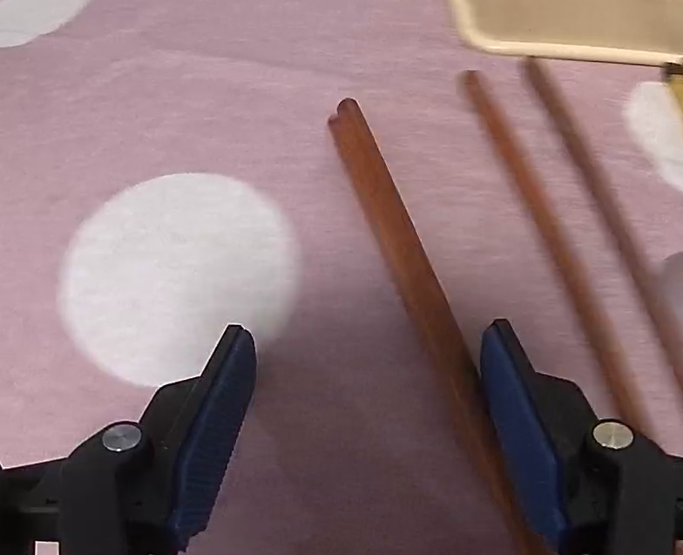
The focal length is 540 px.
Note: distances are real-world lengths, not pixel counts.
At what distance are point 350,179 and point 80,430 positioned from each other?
106 millimetres

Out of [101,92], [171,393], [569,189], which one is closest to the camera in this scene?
[171,393]

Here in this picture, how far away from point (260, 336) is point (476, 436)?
5.9cm

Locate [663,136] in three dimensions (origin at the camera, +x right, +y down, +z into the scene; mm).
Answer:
(118, -48, 166)

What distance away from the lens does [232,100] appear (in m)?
0.178

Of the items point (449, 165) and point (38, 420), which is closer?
point (38, 420)

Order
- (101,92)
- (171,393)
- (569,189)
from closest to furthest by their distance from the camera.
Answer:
1. (171,393)
2. (569,189)
3. (101,92)

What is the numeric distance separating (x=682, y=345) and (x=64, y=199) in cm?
19.4

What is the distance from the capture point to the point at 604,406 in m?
0.122

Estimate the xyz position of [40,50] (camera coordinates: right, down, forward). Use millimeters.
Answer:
(-140, -98, 200)

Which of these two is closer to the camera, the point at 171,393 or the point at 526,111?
the point at 171,393

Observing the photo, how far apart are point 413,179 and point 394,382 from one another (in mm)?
64

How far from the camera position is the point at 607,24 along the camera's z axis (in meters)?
0.173

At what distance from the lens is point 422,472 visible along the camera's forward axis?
11.8 cm

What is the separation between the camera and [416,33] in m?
0.194

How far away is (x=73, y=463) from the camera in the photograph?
71 millimetres

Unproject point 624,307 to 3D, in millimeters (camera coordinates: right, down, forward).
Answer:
(79, 11, 135)

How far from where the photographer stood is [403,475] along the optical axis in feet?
0.387

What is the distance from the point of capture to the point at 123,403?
12.7 centimetres

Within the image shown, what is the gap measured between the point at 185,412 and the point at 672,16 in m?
0.218

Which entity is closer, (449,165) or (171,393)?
(171,393)

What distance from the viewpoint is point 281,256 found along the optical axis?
14.7 cm

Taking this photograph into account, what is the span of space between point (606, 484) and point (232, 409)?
0.071m
